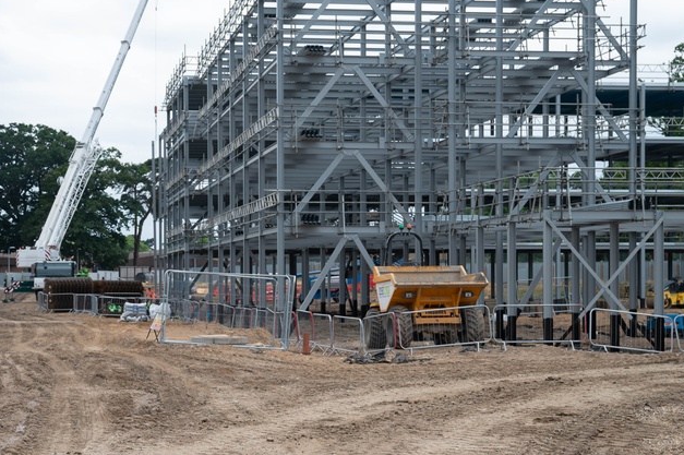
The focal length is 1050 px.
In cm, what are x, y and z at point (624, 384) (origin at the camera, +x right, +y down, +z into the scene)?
(462, 257, 1726)

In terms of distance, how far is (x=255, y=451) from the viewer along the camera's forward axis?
11.5 metres

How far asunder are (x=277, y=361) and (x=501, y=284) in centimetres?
1038

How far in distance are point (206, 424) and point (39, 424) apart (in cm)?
223

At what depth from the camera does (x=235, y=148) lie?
38959 mm

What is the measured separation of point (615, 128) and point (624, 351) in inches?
481

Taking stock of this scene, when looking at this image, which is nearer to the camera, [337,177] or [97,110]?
[337,177]

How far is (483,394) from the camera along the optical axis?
16.1m

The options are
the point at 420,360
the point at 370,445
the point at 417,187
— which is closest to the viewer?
the point at 370,445

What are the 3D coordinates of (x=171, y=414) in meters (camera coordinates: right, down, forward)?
(-2.42, 2.65, 14.73)

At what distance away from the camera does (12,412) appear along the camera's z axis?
1485 centimetres

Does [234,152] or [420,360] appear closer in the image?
[420,360]

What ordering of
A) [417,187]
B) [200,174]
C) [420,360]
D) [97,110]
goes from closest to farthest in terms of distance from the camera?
[420,360]
[417,187]
[200,174]
[97,110]

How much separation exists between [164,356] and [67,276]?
1424 inches

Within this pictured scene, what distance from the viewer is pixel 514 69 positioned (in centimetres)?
3525

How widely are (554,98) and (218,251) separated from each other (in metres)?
17.7

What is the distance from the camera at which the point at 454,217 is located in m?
31.1

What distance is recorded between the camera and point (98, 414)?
14727mm

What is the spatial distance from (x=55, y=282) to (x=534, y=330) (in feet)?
86.3

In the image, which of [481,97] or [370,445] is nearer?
[370,445]

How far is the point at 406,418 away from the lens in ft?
45.5

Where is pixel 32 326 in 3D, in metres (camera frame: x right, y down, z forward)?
(-10.84, 3.47, 36.17)

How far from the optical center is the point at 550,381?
695 inches
